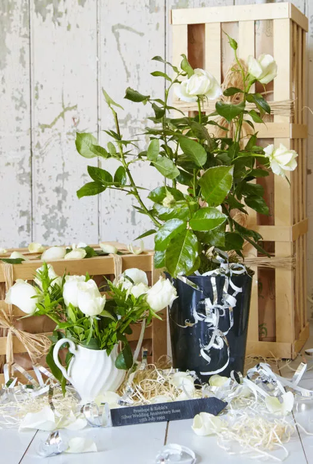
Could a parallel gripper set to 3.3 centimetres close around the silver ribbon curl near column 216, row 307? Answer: no
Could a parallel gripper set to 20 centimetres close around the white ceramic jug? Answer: yes
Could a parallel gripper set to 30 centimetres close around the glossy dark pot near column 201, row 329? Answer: yes
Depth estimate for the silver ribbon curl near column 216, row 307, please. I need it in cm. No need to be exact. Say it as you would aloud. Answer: one hundred eighty-four centimetres
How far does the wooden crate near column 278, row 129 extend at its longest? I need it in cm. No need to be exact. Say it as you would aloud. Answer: eighty-two centimetres
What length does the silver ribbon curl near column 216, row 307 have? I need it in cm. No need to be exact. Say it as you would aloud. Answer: twenty-four centimetres
